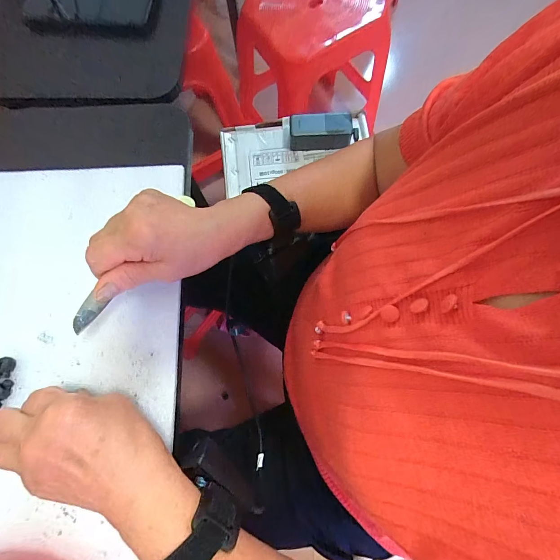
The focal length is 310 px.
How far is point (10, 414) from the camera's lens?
0.781ft

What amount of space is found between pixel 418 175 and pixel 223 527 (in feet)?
0.98

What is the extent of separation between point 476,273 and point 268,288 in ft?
1.22

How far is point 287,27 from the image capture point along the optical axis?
0.71 m

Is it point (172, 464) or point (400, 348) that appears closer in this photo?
point (400, 348)

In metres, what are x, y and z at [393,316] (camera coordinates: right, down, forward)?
(0.082, 0.026, 0.226)

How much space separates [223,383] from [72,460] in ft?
2.72

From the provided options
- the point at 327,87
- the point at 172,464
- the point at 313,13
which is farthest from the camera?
the point at 327,87

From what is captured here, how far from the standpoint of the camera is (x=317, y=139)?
0.66 m

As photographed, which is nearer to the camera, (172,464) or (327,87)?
(172,464)

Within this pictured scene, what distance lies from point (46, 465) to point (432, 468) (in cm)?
25.0

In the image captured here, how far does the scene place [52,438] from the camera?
21.1 cm

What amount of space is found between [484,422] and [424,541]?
0.281ft

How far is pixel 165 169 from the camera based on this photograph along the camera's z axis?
347 millimetres

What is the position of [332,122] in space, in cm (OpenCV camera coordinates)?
(10.8, -32.6, 64.6)

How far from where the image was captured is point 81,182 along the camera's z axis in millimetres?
348

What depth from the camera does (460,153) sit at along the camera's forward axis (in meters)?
0.22

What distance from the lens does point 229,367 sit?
40.72 inches

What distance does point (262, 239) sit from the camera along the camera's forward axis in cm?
32.0

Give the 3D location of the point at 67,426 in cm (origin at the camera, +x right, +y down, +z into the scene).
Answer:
(-14.5, 10.0, 21.3)

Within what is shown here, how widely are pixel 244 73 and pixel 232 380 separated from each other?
101.6 cm

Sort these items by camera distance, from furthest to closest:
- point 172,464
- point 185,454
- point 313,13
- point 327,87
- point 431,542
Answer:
point 327,87, point 313,13, point 185,454, point 172,464, point 431,542

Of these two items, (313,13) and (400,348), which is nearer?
(400,348)
